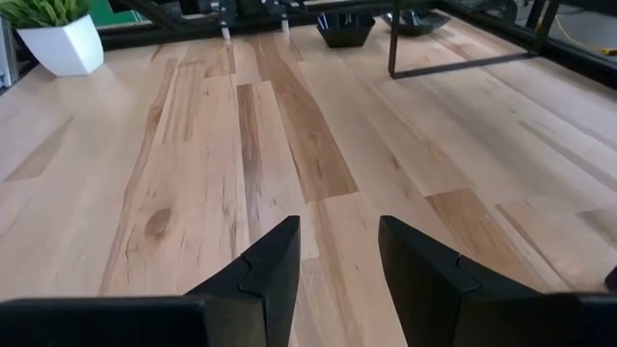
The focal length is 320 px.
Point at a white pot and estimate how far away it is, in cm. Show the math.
Location: (65, 46)
Edge pixels: (57, 27), (67, 75)
Size in the image = √((67 - 57)² + (75 - 27)²) = 49 px
Actual size ≈ 6.9 cm
Distance from the camera = focal length · actual size / size in the image = 320 · 6.9 / 49 = 45.1 cm
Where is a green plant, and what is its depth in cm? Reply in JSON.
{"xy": [29, 13], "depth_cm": 38.9}
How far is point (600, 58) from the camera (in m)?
0.37
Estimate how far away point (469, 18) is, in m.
0.54
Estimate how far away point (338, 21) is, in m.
0.51
